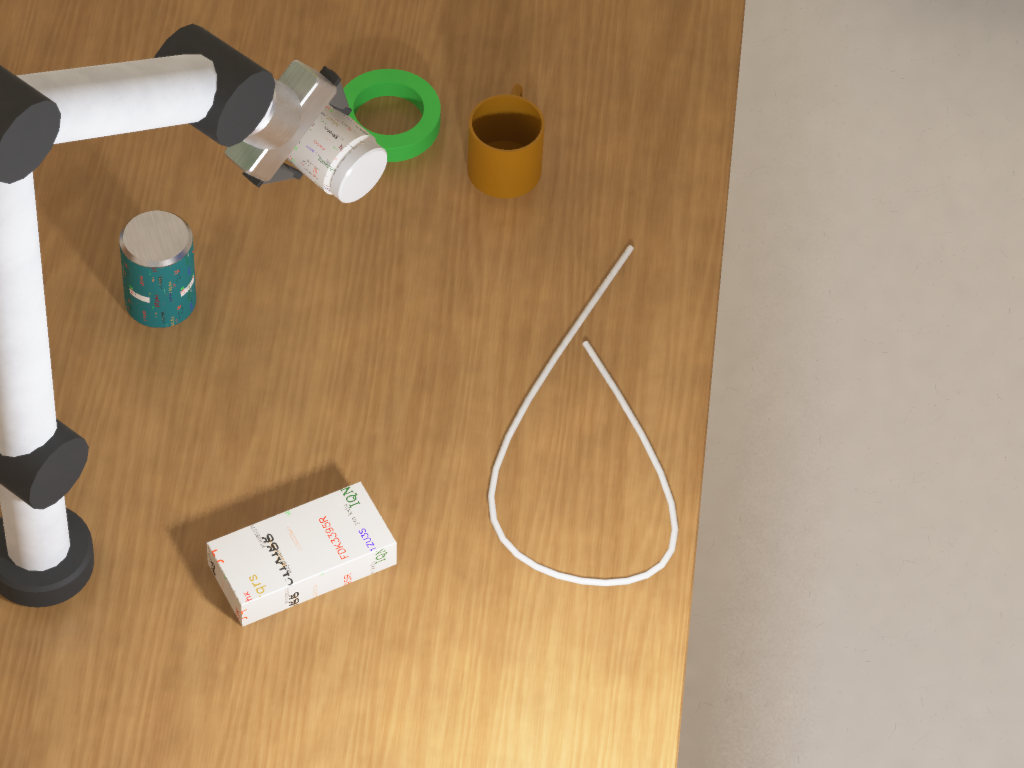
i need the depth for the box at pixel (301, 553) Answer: It's 3.46m away.
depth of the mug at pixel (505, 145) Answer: Maybe 3.82m.
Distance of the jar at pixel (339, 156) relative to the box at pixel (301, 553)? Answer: They're about 0.39m apart.
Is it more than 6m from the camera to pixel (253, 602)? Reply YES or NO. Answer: NO
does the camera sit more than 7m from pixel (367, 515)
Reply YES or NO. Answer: NO
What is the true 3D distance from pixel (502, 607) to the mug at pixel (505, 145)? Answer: That's roughly 0.59m.
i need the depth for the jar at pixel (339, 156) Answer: The jar at pixel (339, 156) sits about 3.44m away.
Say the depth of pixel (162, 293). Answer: 3.61m.
